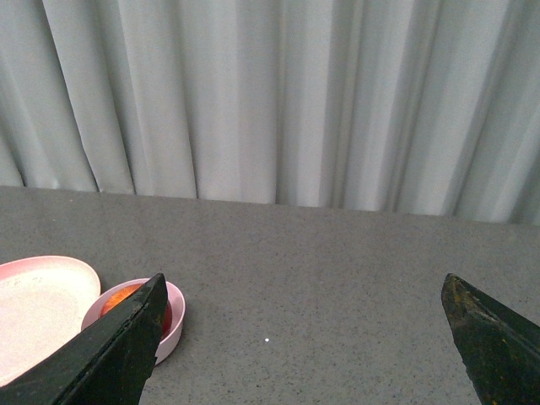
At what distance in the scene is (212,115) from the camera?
647 mm

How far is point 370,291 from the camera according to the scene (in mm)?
501

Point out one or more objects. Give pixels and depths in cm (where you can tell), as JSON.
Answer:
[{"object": "bowl", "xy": [176, 321], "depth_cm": 41.6}, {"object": "apple", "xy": [123, 296]}]

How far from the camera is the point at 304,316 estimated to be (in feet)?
1.507

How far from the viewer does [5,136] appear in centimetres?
72.5

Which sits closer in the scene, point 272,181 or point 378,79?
point 378,79

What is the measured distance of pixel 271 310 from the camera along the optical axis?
0.469 metres

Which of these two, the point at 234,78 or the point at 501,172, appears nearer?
the point at 234,78

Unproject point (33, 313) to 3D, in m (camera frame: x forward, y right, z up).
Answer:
(0.464, -0.331, -0.149)

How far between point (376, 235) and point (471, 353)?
56.1 cm

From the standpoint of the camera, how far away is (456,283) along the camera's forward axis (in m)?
0.093

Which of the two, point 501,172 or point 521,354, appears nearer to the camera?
point 521,354

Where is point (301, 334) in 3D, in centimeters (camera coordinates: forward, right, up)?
(43.5, 4.0, -16.6)

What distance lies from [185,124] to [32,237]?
35.4cm

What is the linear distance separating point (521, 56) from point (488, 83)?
2.68 inches

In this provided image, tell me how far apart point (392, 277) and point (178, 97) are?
0.494 m

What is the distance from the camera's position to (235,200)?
29.00 inches

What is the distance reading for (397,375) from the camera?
1.270ft
